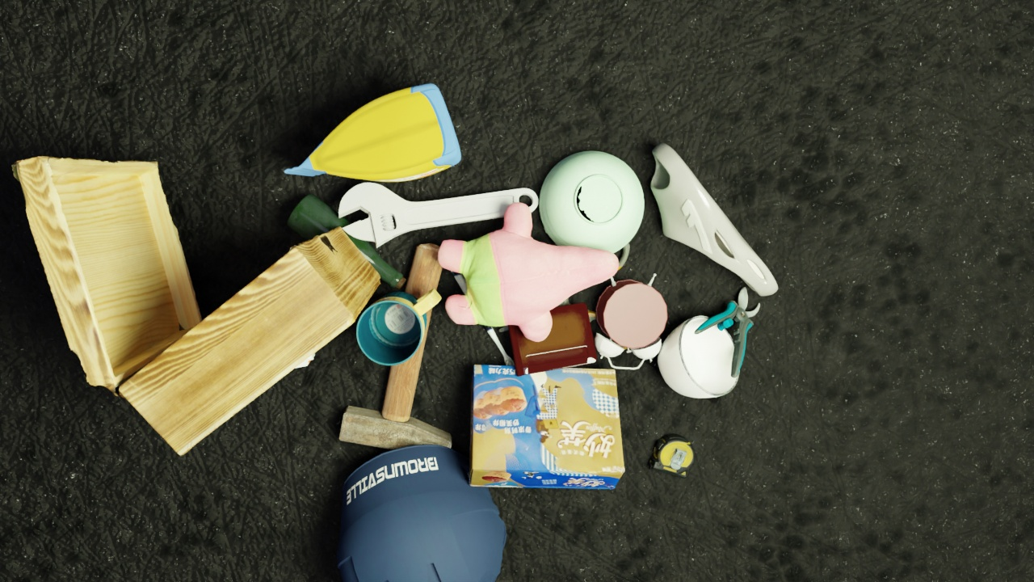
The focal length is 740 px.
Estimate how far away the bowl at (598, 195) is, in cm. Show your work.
Opposite edges: (538, 201), (644, 201)
Physical size across the line of sight ~ 14.5 cm
Size in pixels = 644 - 538 = 106 px
Depth = focal length * physical size / size in pixels = 740 * 14.5 / 106 = 101.2 cm
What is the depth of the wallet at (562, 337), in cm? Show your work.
Opposite edges: (511, 346), (592, 331)
Physical size across the line of sight ~ 11.5 cm
Size in pixels = sqrt((592 - 511)**2 + (346 - 331)**2) = 82 px
Depth = focal length * physical size / size in pixels = 740 * 11.5 / 82 = 103.8 cm
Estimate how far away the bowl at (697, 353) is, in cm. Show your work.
Opposite edges: (699, 315), (698, 399)
Physical size across the line of sight ~ 12.0 cm
Size in pixels = sqrt((699 - 698)**2 + (399 - 315)**2) = 84 px
Depth = focal length * physical size / size in pixels = 740 * 12.0 / 84 = 105.7 cm
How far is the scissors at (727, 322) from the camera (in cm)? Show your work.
Opposite edges: (695, 333), (746, 287)
Physical size across the line of sight ~ 9.8 cm
Size in pixels = sqrt((746 - 695)**2 + (333 - 287)**2) = 69 px
Depth = focal length * physical size / size in pixels = 740 * 9.8 / 69 = 105.1 cm
